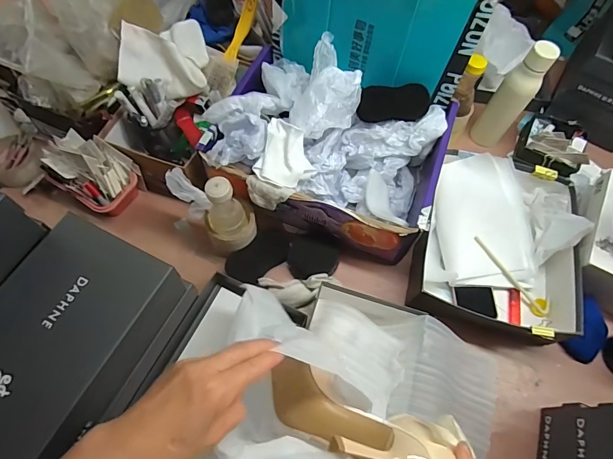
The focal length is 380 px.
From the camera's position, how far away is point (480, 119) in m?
0.838

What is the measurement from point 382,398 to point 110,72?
2.589 ft

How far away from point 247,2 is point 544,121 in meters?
0.685

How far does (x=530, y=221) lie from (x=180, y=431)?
68.8cm

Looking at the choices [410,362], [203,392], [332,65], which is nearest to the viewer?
[203,392]

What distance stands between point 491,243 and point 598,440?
33.0 cm

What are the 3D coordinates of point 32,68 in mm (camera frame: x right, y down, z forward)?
(-467, -274, 654)

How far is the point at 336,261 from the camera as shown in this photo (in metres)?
0.704

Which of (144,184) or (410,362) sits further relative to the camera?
(144,184)

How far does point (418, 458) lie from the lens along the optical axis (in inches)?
13.14

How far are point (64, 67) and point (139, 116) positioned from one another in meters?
0.164

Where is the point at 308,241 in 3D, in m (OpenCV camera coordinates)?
(0.004, 0.023, 0.710)

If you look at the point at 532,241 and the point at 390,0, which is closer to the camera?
the point at 390,0

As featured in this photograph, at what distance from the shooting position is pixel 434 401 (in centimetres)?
56.2

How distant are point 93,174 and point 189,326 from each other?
324 mm

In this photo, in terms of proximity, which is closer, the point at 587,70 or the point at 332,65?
the point at 332,65

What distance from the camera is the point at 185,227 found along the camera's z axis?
758mm

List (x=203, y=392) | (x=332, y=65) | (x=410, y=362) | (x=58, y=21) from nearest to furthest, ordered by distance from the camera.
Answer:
(x=203, y=392) < (x=410, y=362) < (x=332, y=65) < (x=58, y=21)

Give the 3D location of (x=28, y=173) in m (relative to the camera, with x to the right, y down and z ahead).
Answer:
(-0.568, -0.115, 0.786)

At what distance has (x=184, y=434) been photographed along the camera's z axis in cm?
28.6

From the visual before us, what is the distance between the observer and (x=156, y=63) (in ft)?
2.467

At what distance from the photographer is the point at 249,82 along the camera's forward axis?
29.08 inches

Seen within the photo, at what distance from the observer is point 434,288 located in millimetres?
705
